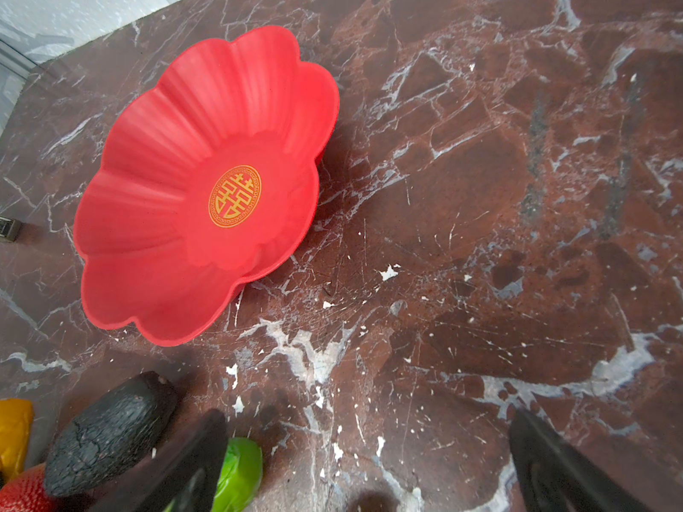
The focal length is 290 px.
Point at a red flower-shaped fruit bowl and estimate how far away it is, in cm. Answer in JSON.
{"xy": [197, 208], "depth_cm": 28.1}
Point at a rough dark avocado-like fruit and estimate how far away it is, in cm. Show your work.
Position in the image: (115, 431)
Edge pixels: (86, 409), (130, 467)
Span in the image = √((130 - 86)² + (467 - 409)²) = 73 px
Actual span ≈ 4.8 cm
Depth = focal length × actual span / span in the image = 290 × 4.8 / 73 = 19.1 cm
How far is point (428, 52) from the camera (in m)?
0.245
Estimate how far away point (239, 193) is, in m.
0.269
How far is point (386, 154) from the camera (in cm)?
23.0
